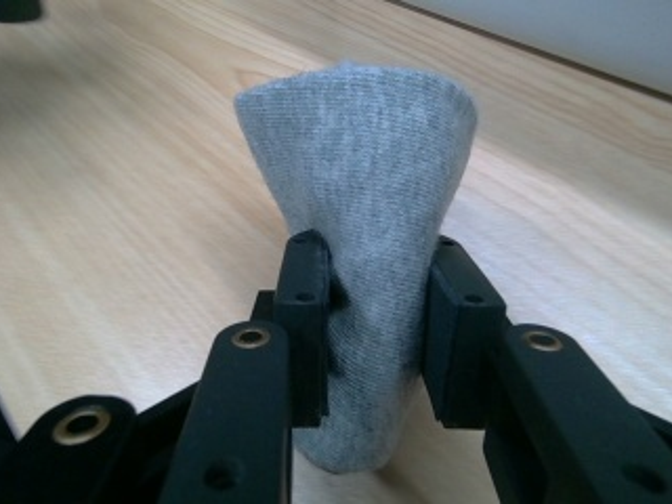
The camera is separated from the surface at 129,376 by 0.135 m.
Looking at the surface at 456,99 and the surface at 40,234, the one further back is the surface at 40,234.
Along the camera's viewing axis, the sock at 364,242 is 0.080 m out.
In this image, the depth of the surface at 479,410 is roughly 0.078 m.
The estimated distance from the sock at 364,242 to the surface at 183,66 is 0.164 m.
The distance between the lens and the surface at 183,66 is 0.202 m.
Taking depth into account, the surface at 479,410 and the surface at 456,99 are 0.052 m apart.
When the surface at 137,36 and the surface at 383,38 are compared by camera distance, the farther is the surface at 137,36.
